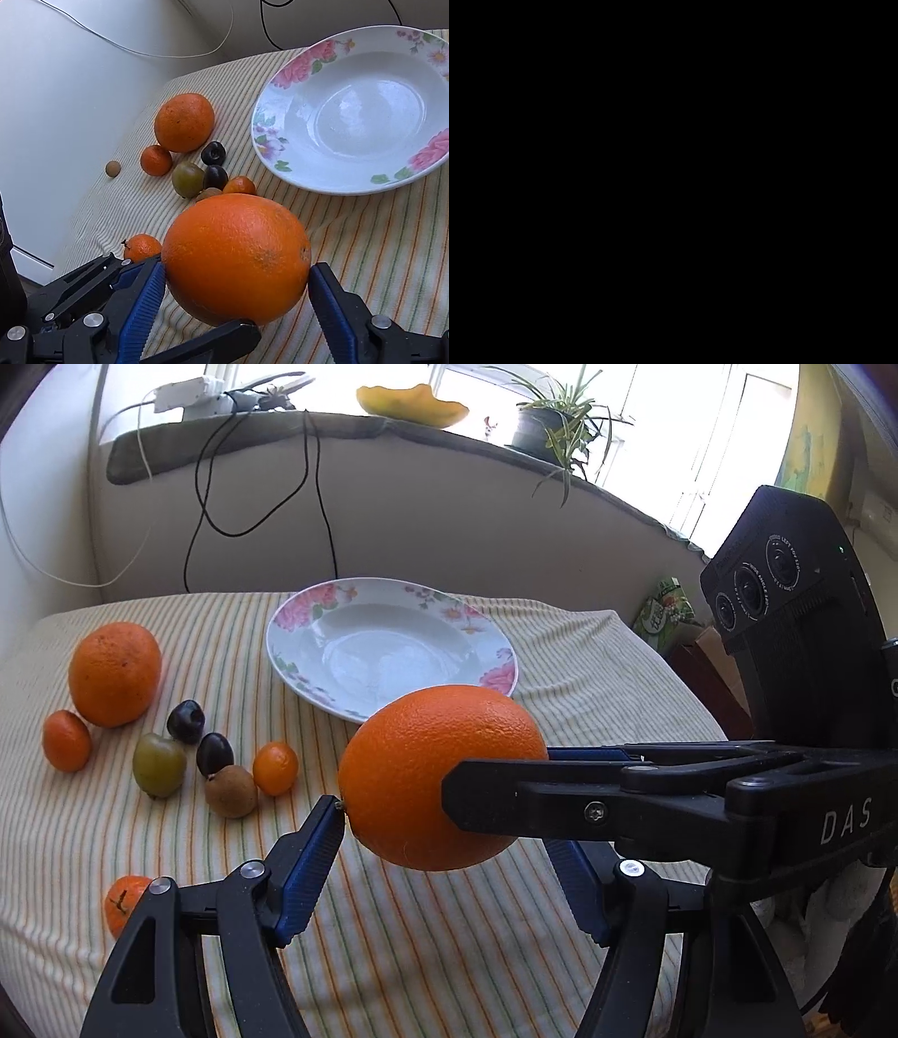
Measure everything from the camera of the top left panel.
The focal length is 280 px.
Prompt: Between the tangerine at pixel (x=142, y=247) and the large orange at pixel (x=237, y=258), how far is it (centimetres)? Answer in JSON.
Response: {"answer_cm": 14.8}

Prompt: Say whether the small brown nut at pixel (x=113, y=168) is located less than 30 centimetres from the camera that shot this. Answer in JSON.
Response: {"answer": false}

Prompt: Compare the depth of the tangerine at pixel (x=142, y=247) and the surface at (x=267, y=205). Which is farther? Answer in JSON.
Response: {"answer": "tangerine at pixel (x=142, y=247)"}

Prompt: What's farther from the viewpoint: the large orange at pixel (x=237, y=258) or the white floral plate at pixel (x=366, y=108)? Answer in JSON.
Response: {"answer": "white floral plate"}

Prompt: Along the viewing direction, how far away is the surface at (x=122, y=306) (centimetres)? Answer in JSON.
Response: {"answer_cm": 8.0}

